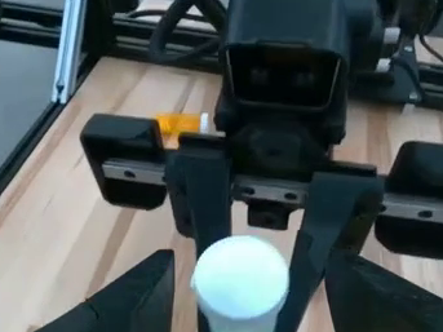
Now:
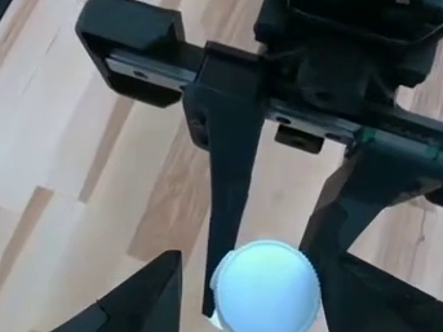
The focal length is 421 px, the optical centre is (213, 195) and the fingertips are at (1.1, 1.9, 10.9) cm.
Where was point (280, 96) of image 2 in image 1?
[244, 172]
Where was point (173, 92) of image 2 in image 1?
[157, 187]
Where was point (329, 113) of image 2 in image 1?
[285, 177]
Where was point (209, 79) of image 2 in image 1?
[185, 152]
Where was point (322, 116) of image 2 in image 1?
[279, 181]
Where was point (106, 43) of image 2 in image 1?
[101, 147]
